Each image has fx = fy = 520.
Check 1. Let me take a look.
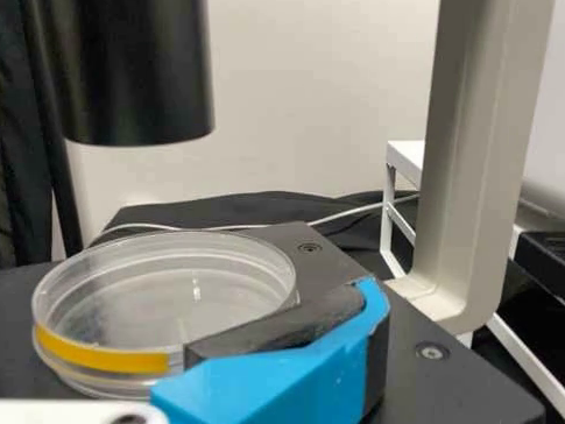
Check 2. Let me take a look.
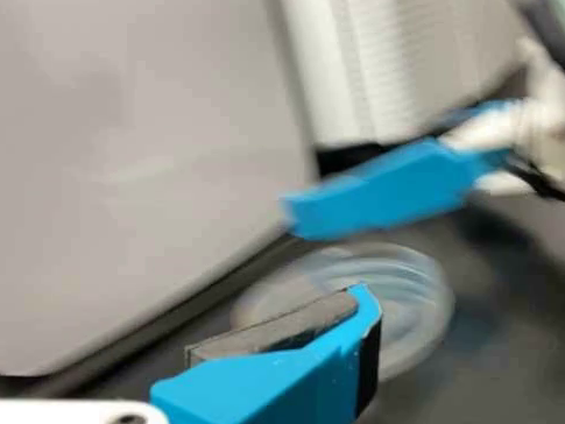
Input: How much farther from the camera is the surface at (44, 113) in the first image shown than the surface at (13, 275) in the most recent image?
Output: 17.8 inches
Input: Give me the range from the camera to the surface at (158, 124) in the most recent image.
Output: around 15.1 inches
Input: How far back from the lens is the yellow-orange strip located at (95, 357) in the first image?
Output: around 5.9 inches
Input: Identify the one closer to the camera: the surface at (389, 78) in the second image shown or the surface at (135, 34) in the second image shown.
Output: the surface at (135, 34) in the second image shown
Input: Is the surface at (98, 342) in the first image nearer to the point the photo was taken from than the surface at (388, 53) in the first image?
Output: yes
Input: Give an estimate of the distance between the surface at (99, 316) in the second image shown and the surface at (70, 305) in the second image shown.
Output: around 0.8 inches
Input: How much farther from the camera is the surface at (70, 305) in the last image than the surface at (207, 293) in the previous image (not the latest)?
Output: 6.3 inches
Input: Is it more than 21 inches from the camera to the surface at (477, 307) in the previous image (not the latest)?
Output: no
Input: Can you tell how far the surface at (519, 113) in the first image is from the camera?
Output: around 7.9 inches
